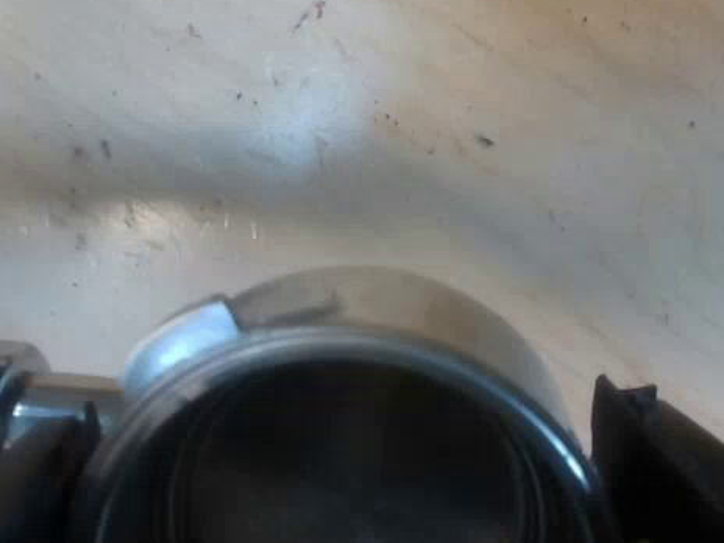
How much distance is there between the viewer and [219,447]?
0.419 ft

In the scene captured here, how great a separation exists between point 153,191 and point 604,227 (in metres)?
0.116

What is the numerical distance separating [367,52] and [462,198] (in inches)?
1.71

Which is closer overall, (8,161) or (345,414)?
(345,414)

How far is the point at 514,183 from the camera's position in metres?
0.240

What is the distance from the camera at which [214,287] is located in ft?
0.829

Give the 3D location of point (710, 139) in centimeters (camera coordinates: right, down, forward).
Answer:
(8.4, -3.2, 23.4)

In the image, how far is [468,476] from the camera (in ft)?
0.420

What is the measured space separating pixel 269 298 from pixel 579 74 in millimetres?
147

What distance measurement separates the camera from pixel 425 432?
127 millimetres

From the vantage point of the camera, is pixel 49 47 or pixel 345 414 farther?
pixel 49 47

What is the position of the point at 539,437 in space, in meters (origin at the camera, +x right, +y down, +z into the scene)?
(0.018, 0.017, 0.099)

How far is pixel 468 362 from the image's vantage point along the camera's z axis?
9.8cm

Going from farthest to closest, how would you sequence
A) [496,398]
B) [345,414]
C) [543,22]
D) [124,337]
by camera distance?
[124,337]
[543,22]
[345,414]
[496,398]

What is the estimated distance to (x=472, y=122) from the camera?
0.778 ft

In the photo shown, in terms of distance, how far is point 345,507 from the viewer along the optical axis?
5.13 inches

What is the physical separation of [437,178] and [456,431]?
0.123 meters

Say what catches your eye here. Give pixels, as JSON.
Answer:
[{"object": "metal holder", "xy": [339, 358]}]
